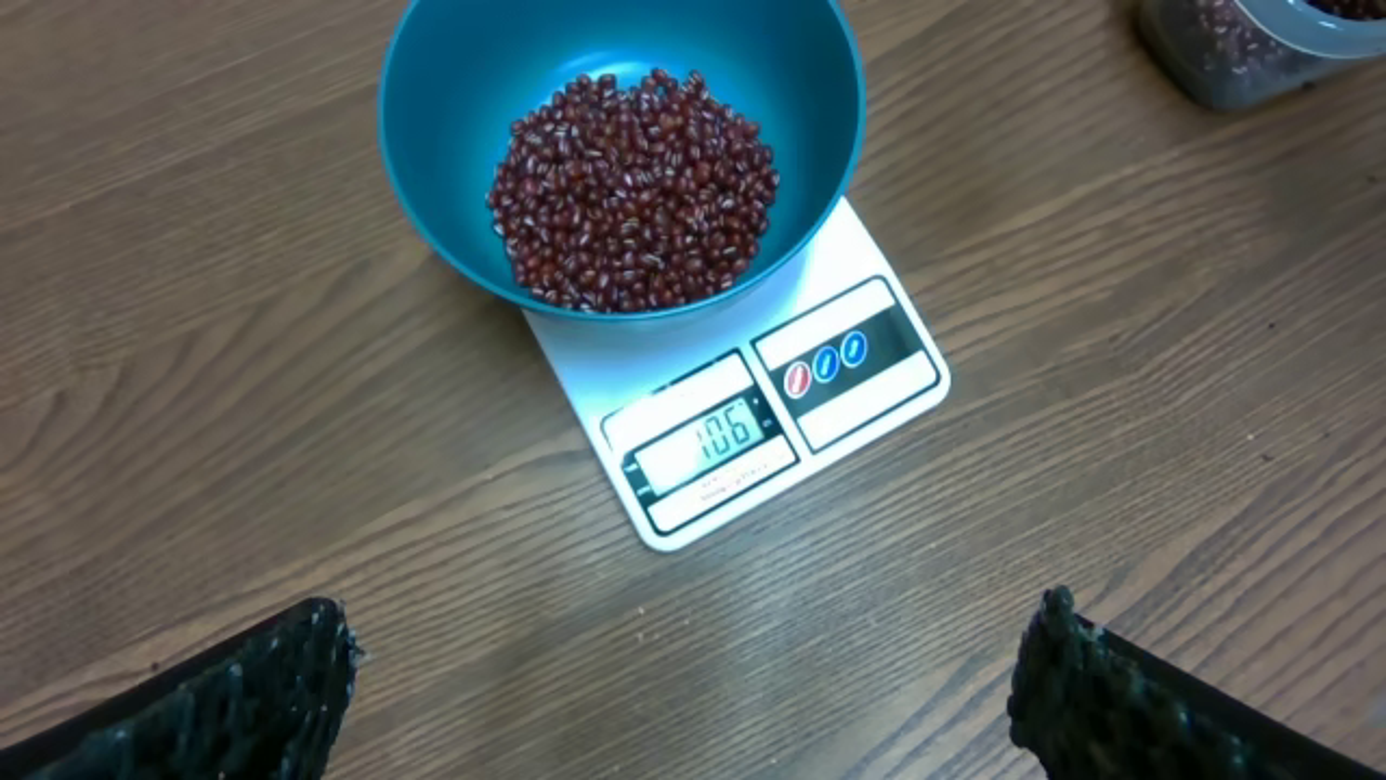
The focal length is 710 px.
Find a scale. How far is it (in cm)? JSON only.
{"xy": [733, 397], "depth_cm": 30.1}
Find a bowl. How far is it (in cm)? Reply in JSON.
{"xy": [484, 57], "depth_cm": 28.2}
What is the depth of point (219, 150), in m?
0.347
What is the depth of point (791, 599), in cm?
29.8
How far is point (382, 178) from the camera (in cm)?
34.4
